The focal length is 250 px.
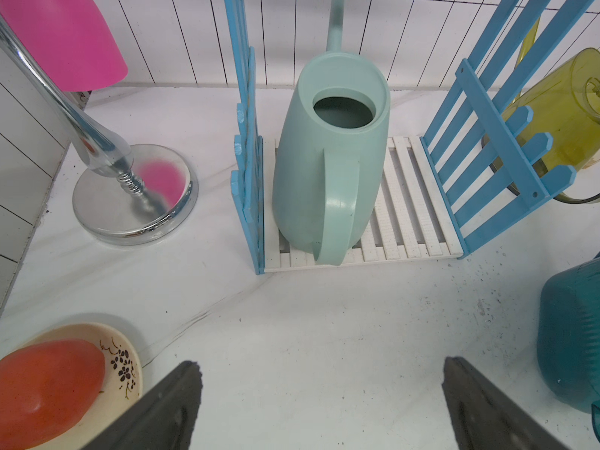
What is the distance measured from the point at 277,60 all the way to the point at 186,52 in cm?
15.5

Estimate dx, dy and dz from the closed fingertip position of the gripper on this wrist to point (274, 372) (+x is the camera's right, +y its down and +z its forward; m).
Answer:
(-0.031, 0.100, 0.180)

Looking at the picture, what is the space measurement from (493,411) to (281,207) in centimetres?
23.3

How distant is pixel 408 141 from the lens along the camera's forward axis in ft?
1.438

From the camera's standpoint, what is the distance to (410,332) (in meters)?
0.304

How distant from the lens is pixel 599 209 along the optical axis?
1.373 feet

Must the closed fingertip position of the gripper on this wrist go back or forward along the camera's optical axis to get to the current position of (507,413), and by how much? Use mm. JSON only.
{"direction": "back", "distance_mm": 34}

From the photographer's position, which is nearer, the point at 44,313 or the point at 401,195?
the point at 44,313

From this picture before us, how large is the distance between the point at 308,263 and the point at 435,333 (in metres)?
0.176

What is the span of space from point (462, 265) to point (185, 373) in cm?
37.7

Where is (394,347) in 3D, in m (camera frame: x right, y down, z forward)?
(0.113, 0.136, 0.295)

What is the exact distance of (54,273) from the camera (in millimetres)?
305

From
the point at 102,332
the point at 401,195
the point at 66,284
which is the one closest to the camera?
the point at 102,332

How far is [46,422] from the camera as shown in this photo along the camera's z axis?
8.02 inches

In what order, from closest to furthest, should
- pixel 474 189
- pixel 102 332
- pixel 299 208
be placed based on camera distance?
pixel 299 208 → pixel 102 332 → pixel 474 189

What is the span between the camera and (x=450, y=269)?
347 millimetres

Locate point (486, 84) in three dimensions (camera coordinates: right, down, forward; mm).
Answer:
(228, -161, 298)

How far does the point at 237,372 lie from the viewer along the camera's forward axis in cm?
27.3

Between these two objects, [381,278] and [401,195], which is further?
[401,195]

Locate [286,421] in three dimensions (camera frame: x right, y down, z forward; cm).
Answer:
(-1.3, 18.7, 25.7)

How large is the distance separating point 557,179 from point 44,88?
18.01 inches

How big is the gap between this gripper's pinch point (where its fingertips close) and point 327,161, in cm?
14.0

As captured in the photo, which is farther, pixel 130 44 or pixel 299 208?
pixel 130 44

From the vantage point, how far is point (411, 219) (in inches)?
14.68

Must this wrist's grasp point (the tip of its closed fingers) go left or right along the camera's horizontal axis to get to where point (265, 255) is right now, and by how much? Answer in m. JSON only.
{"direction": "left", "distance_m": 0.045}

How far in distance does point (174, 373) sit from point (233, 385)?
21.1 cm

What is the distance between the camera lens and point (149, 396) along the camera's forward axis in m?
0.078
